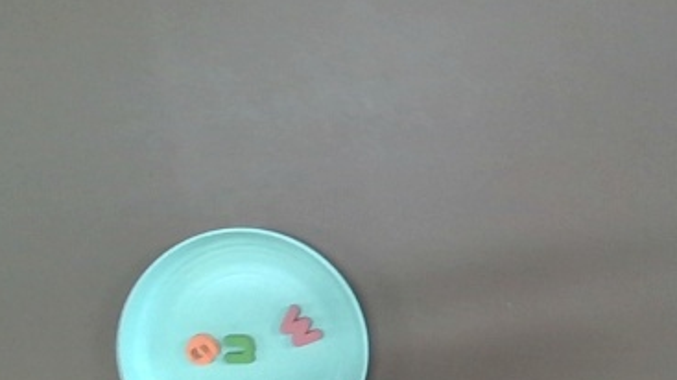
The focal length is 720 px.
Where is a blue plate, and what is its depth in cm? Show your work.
Position in the image: (242, 332)
Endpoints: (117, 349), (368, 349)
Apparent size = 368 - 117 = 251 px
True size ≈ 19.9 cm
Distance from the camera = focal length * true size / apparent size = 720 * 19.9 / 251 = 57.1 cm
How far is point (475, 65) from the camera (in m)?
0.563
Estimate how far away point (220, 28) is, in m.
0.556
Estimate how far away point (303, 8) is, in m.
0.555
